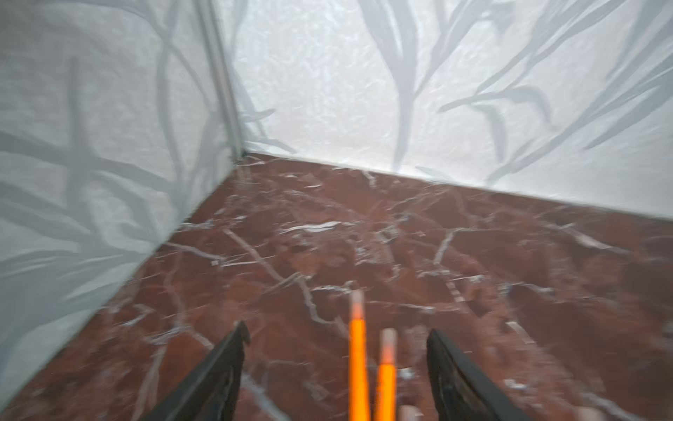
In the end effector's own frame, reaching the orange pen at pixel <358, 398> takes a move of 0.023 meters right, 0.159 meters down and 0.062 meters forward.
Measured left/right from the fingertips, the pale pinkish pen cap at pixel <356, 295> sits 0.029 meters right.
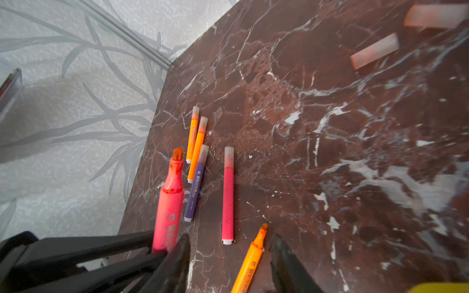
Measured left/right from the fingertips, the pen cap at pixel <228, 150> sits 0.004 meters right.
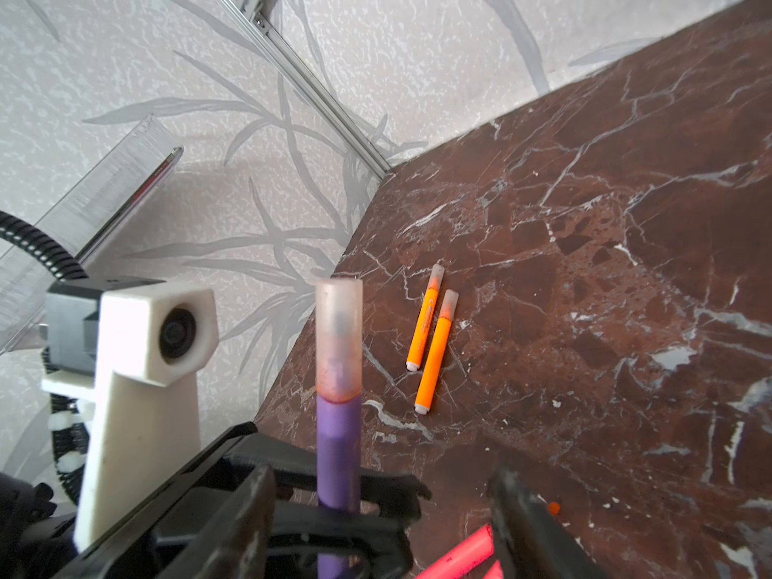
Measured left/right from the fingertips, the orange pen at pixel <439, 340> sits 0.070 meters right.
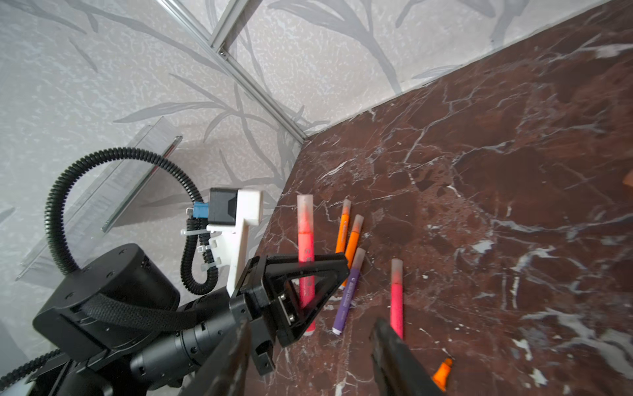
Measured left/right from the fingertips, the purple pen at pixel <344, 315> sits 0.060 meters right.
